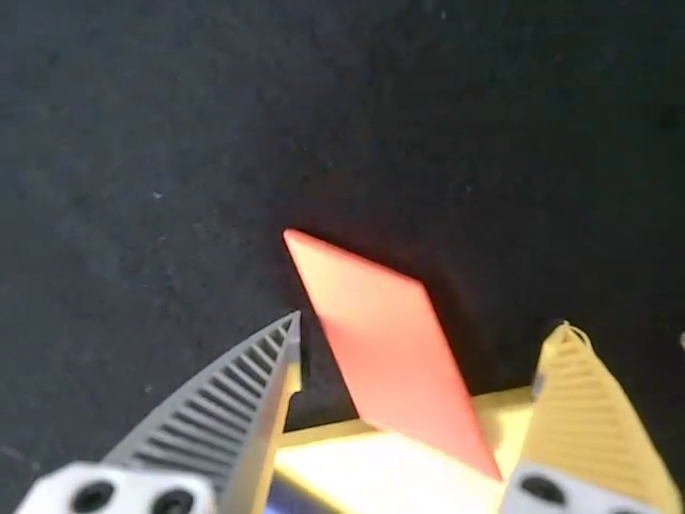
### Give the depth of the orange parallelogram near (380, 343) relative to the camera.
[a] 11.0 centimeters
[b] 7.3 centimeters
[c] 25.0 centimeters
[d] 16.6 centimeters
[a]

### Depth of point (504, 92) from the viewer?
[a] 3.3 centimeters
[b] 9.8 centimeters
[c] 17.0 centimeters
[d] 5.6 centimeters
[b]

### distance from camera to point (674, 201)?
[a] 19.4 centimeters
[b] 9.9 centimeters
[b]

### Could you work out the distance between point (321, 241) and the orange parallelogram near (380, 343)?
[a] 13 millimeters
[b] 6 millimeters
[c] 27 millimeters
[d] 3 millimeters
[c]

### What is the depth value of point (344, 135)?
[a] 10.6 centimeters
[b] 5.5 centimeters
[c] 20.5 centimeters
[a]

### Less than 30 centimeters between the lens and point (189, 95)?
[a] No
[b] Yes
[b]

